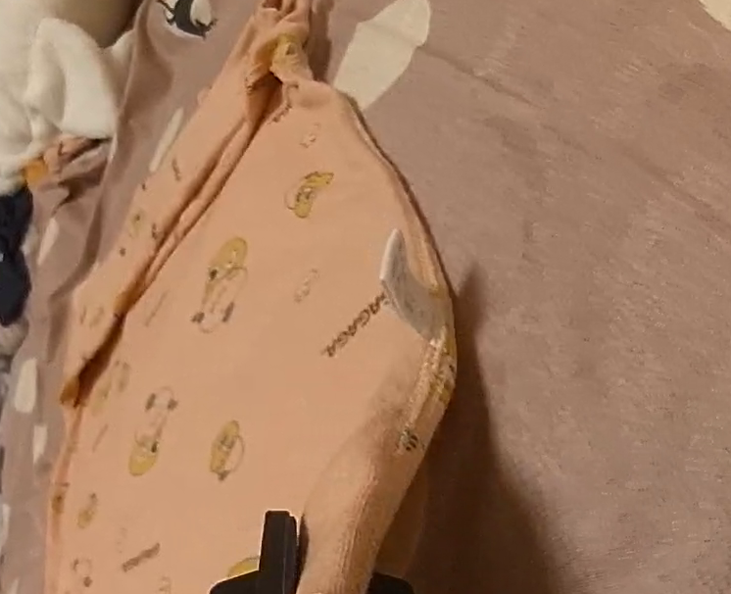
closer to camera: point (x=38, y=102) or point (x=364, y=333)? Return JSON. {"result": "point (x=364, y=333)"}
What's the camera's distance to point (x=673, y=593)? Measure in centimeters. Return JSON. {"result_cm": 8.2}
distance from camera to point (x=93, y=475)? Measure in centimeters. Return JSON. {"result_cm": 31.2}
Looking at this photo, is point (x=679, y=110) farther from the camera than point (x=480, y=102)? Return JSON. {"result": false}
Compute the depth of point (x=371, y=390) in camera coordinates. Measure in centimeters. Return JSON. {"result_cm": 15.7}
